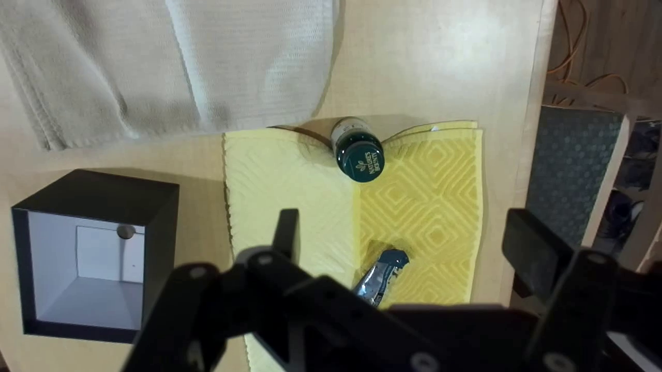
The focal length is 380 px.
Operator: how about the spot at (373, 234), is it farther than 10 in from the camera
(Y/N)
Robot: Y.
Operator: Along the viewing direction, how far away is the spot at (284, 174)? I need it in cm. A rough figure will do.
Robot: I'd estimate 47 cm.
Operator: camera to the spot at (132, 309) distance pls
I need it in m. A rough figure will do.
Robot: Depth: 0.46 m.
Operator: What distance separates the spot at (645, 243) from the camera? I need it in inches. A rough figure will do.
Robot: The depth is 34 in.
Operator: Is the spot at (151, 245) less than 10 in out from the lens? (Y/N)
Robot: N.
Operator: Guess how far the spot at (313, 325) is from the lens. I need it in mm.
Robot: Close to 89 mm.
